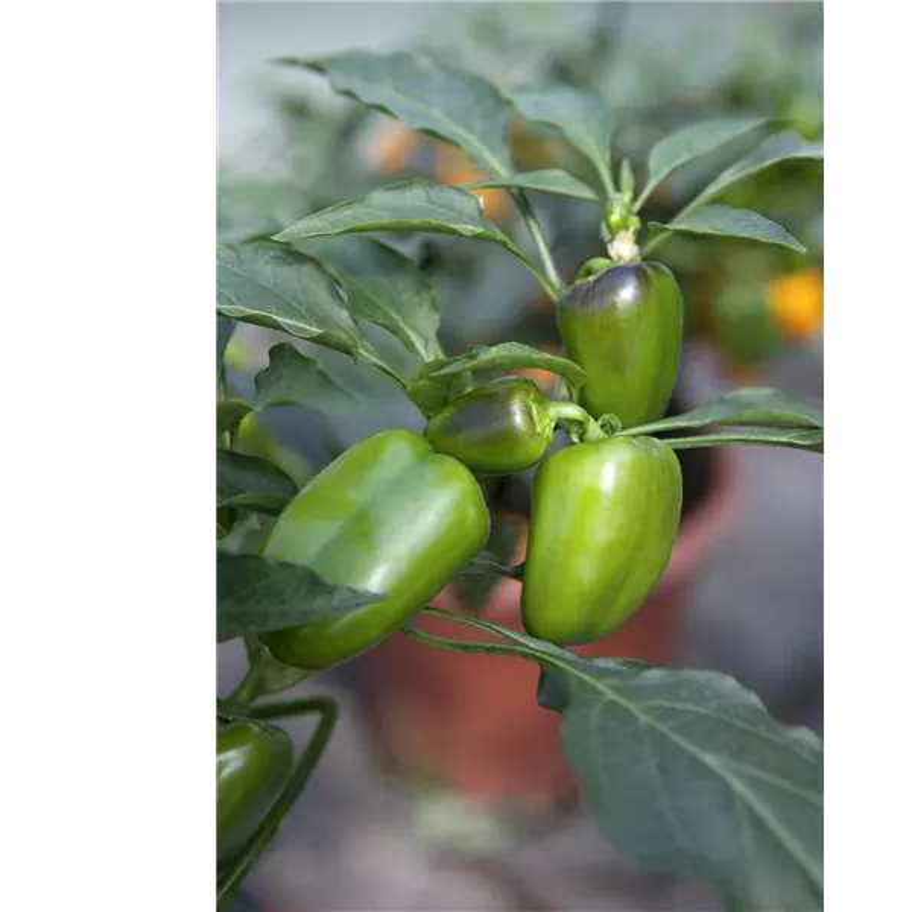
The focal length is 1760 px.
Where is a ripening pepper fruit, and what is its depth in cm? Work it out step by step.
Position in the image: (376, 540)
Opposite edges: (281, 658), (443, 455)
Apparent size = √((443 − 281)² + (658 − 455)²) = 260 px
Physical size ≈ 9.5 cm
Distance = focal length × physical size / apparent size = 1760 × 9.5 / 260 = 64.3 cm
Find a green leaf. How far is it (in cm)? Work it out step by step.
Position in the image: (405, 216)
Opposite edges: (274, 237), (499, 228)
Apparent size = √((499 − 274)² + (237 − 228)²) = 225 px
Physical size ≈ 9.0 cm
Distance = focal length × physical size / apparent size = 1760 × 9.0 / 225 = 70.4 cm
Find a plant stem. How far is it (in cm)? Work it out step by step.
Position in the image: (540, 243)
Opposite edges: (519, 190), (558, 298)
Apparent size = √((558 − 519)² + (298 − 190)²) = 115 px
Physical size ≈ 4.8 cm
Distance = focal length × physical size / apparent size = 1760 × 4.8 / 115 = 73.5 cm
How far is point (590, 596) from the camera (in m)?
0.670
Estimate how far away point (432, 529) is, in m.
0.643
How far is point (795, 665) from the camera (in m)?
0.730
